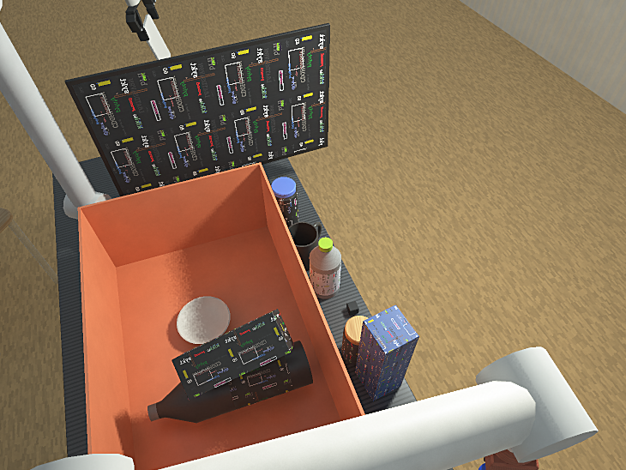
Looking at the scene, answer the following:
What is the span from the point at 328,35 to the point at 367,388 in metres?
0.74

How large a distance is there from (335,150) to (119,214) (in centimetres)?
176.9

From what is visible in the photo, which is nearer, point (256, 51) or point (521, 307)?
point (256, 51)

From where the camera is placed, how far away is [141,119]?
967mm

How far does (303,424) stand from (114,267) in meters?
0.59

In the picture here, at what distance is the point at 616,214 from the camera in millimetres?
2316

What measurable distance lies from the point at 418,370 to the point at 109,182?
4.290 feet

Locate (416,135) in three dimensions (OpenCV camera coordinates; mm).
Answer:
(600, -580, 2712)

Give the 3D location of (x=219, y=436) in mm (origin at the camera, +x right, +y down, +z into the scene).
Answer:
(-179, 386, 887)

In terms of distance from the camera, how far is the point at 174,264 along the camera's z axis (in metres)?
1.14

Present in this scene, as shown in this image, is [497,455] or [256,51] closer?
[497,455]

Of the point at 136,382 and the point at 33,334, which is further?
the point at 33,334

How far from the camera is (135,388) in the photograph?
946 mm

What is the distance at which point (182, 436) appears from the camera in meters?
0.89

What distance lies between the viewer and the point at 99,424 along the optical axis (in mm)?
731

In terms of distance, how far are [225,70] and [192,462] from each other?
0.81m

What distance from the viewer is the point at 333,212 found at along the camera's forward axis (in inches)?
92.37

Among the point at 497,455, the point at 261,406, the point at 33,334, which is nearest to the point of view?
the point at 497,455

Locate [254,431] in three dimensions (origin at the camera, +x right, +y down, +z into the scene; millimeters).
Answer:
(-113, 379, 892)

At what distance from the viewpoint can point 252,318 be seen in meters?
1.04

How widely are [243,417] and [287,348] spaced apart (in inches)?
9.12

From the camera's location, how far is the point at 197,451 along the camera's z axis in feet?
2.85

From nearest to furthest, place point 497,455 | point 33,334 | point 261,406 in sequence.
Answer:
point 497,455
point 261,406
point 33,334
